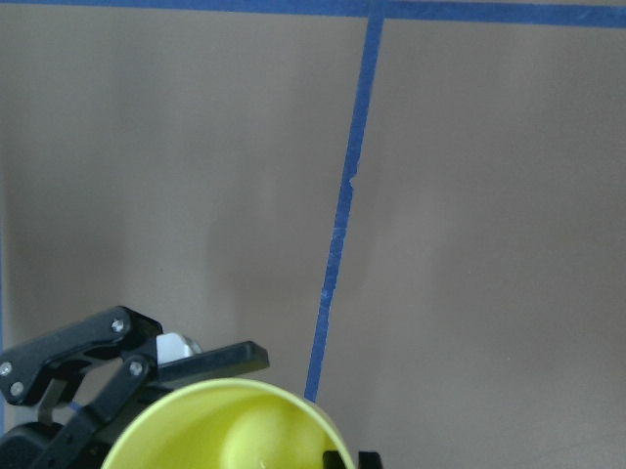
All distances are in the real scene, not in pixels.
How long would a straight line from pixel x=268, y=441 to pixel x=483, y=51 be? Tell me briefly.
Straight line: 23.0cm.

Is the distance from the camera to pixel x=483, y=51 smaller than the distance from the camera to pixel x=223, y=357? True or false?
false

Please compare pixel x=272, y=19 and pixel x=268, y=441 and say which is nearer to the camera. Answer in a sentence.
Pixel x=268, y=441 is the nearer one.

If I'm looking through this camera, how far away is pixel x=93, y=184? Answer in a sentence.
It's roughly 40.6cm from the lens.

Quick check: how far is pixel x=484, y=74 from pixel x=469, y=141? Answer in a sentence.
They're about 3.6cm apart.

